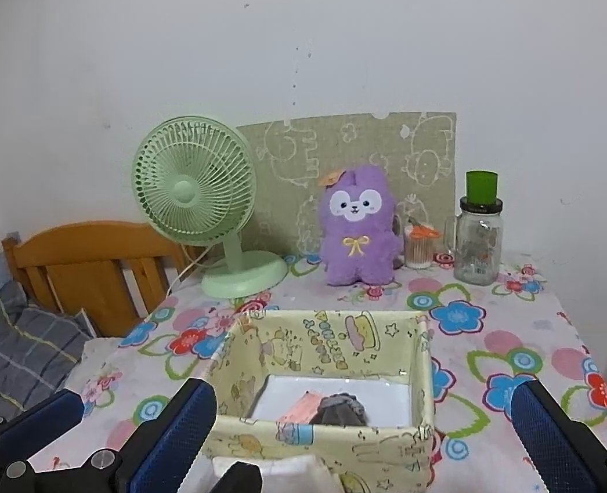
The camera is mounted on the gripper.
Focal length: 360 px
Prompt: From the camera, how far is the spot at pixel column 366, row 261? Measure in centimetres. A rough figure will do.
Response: 59

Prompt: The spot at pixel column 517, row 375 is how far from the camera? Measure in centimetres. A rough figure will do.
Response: 34

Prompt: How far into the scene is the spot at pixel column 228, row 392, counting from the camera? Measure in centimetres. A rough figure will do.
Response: 32

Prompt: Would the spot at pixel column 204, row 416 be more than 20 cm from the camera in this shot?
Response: No

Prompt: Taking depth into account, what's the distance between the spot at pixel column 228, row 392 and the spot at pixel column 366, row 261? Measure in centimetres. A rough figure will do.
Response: 35

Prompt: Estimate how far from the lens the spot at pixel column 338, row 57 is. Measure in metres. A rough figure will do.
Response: 0.61

